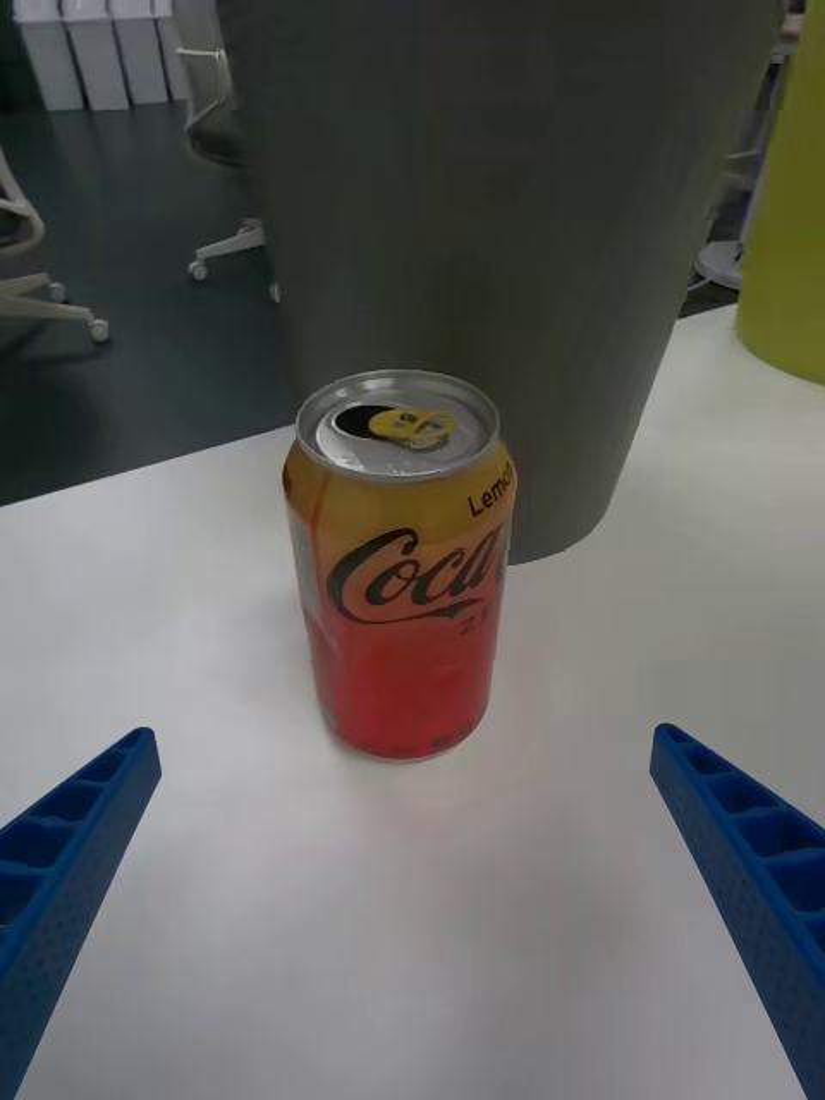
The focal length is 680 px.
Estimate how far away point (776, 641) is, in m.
0.283
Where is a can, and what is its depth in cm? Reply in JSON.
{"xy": [401, 566], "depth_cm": 17.2}
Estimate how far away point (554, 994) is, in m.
0.189
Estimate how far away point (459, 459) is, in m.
0.170
